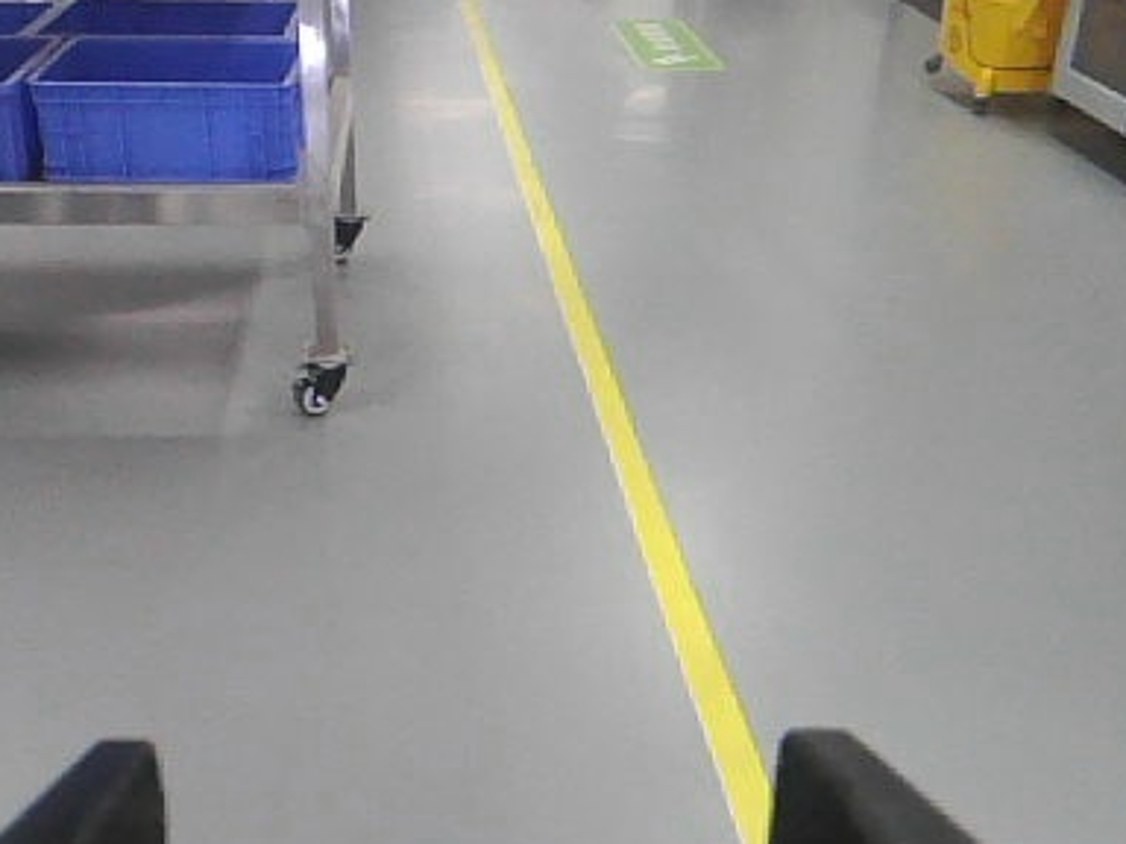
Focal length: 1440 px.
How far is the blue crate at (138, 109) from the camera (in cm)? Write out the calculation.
Actual size ≈ 40.3 cm
Edge pixels: (36, 109), (300, 109)
Apparent size = 300 − 36 = 264 px
Distance = focal length × actual size ÷ apparent size = 1440 × 40.3 ÷ 264 = 219.8 cm
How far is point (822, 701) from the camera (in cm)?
175.0
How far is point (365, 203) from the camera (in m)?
3.335
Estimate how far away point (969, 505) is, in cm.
216.3
